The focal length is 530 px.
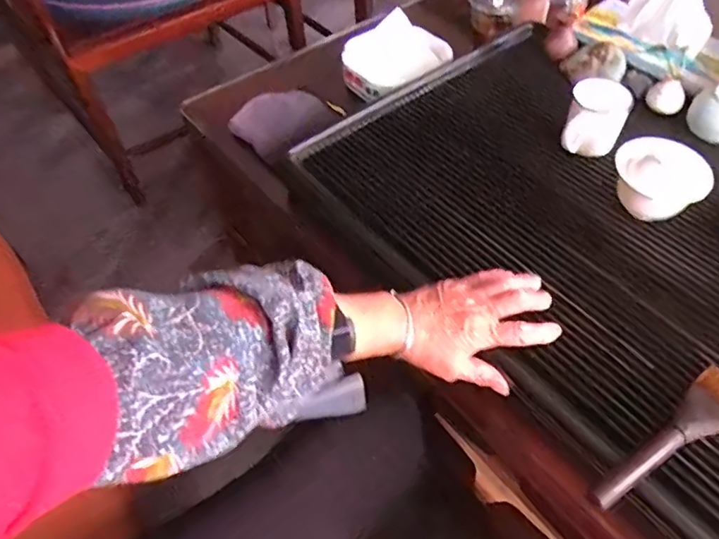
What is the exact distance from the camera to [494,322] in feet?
1.566

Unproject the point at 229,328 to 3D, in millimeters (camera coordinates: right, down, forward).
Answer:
(-80, 37, 330)

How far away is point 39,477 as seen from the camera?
0.775ft

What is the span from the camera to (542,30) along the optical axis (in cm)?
78.7

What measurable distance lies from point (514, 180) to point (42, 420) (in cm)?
74.4

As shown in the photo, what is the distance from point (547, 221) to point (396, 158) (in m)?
0.265

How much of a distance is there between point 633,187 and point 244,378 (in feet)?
1.481

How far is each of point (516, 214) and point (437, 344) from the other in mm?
448

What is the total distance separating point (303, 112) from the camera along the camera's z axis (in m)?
0.779

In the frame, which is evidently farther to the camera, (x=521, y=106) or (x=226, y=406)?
(x=521, y=106)

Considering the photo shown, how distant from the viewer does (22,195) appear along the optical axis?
0.763 m

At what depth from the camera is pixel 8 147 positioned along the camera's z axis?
0.643m

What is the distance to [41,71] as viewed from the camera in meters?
0.508

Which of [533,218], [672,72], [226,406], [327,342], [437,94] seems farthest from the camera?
[533,218]

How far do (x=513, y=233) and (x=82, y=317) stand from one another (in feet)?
2.312

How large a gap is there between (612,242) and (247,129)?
566 millimetres

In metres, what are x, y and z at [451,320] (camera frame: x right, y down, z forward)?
(0.083, 0.046, 0.472)

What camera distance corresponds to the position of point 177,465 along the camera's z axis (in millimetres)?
324

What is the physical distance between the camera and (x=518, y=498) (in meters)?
0.584

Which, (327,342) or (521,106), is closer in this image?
(327,342)

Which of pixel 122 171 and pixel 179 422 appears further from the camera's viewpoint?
pixel 122 171

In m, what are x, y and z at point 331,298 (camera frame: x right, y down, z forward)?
(-0.021, 0.022, 0.394)

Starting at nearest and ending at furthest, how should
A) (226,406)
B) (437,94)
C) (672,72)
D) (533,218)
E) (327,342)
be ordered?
(226,406), (327,342), (672,72), (437,94), (533,218)
